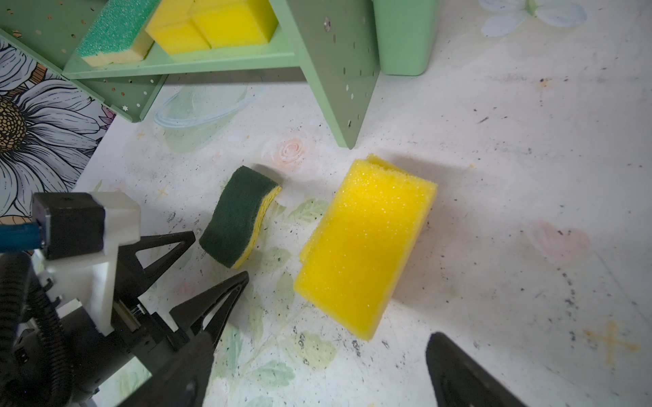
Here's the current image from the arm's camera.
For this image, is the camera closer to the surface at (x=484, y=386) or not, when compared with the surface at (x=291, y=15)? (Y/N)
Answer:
Y
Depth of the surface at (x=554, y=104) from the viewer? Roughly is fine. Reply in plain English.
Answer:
The camera is separated from the surface at (x=554, y=104) by 215 mm.
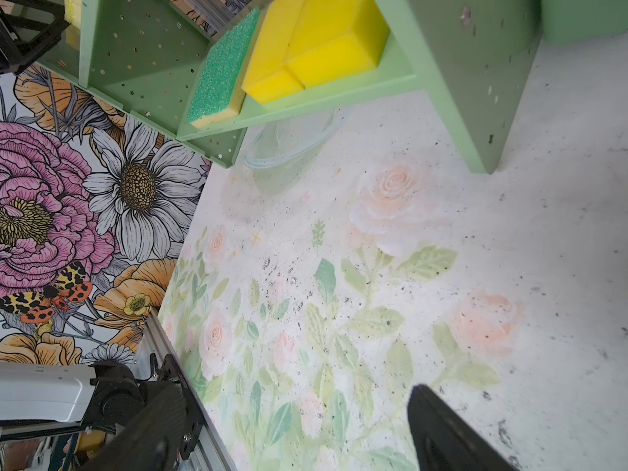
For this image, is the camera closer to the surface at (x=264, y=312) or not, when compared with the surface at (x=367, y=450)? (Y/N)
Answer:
N
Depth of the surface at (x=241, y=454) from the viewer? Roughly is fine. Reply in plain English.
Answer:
The camera is separated from the surface at (x=241, y=454) by 327 mm.
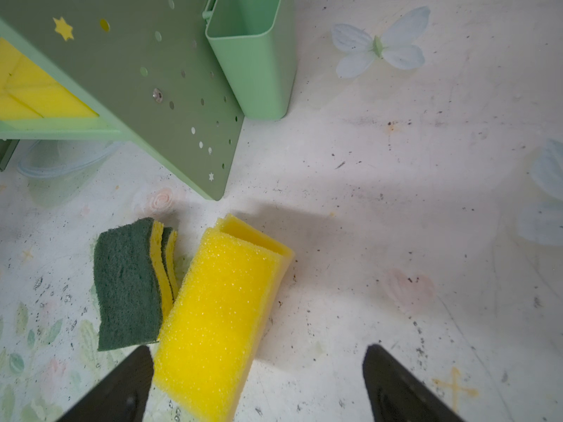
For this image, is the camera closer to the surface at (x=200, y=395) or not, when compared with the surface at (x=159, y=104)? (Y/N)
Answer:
Y
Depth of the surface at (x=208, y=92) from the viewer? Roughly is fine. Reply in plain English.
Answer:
The camera is separated from the surface at (x=208, y=92) by 231 mm.
